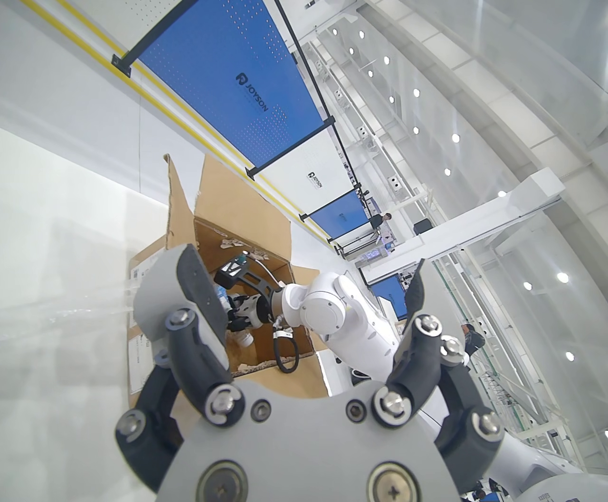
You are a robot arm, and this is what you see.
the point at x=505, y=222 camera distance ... 15.4 feet
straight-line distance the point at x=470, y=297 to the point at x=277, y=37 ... 22.4 feet
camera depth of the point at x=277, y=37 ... 5.5 feet
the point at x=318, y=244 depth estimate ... 14.1 feet
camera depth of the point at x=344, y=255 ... 18.7 feet
